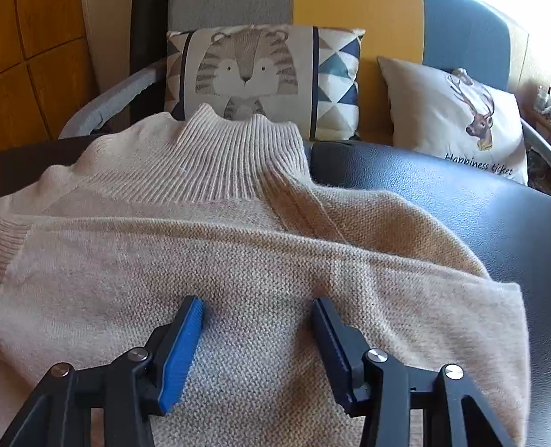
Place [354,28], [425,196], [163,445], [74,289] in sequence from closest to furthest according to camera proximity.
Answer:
[163,445] → [74,289] → [425,196] → [354,28]

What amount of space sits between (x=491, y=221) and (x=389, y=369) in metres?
0.249

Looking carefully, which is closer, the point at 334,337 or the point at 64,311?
the point at 334,337

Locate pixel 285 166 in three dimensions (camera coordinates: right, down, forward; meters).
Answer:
(0.008, -0.046, 0.217)

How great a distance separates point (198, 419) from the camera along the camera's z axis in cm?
8.7

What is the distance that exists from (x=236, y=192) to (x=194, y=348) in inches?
4.90

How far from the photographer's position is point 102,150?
0.242 metres

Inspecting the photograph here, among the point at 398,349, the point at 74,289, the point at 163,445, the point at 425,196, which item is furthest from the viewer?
the point at 425,196

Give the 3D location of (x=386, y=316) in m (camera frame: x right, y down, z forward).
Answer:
(0.054, 0.044, 0.119)

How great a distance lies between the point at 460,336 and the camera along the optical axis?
109 mm

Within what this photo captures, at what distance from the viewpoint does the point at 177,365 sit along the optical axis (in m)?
0.079

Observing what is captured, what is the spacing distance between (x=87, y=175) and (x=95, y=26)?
1.129 meters

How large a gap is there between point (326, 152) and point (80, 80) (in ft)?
3.868

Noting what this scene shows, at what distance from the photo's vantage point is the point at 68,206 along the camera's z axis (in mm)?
189

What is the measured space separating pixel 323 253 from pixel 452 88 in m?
0.700

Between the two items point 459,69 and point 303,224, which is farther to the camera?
point 459,69

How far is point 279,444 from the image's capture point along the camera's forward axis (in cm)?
8.2

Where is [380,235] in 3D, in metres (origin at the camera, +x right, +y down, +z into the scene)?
(0.064, 0.007, 0.158)

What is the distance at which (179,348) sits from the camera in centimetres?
8.5

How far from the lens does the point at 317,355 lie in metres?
0.108

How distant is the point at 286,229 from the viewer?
0.172 metres
